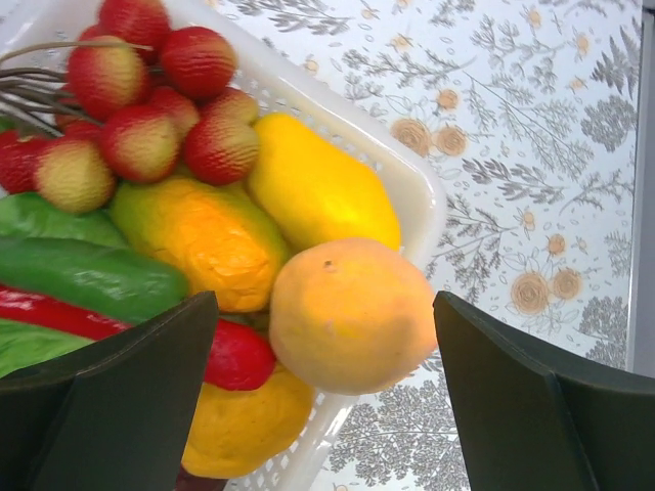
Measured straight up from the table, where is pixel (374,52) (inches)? 0 inches
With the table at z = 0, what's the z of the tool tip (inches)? 7 inches
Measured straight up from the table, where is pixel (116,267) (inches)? 6 inches
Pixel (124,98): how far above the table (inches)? 5 inches
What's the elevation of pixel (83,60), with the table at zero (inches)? 5 inches
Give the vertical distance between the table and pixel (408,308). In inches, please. 7 inches
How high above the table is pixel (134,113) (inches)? 5 inches
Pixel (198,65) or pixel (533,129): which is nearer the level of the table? Pixel (533,129)
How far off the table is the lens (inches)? 13 inches
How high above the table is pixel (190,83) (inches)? 5 inches
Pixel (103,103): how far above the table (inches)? 5 inches
